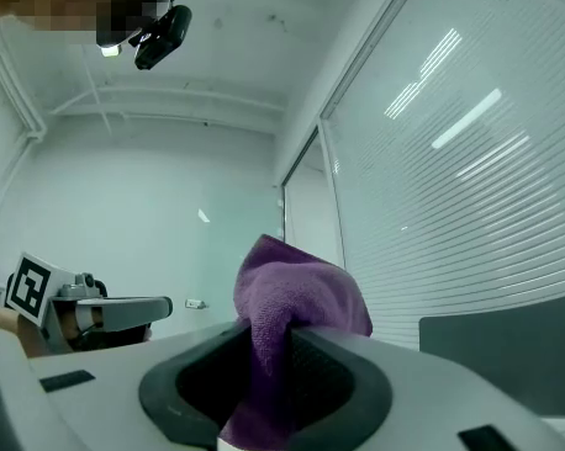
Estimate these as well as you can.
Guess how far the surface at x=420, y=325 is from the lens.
about 43.8 cm
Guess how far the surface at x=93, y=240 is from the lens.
about 136.0 cm
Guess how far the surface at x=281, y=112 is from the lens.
about 236.5 cm
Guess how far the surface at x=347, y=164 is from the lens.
about 99.2 cm
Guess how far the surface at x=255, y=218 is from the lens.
about 193.9 cm
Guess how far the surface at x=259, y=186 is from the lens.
about 211.9 cm
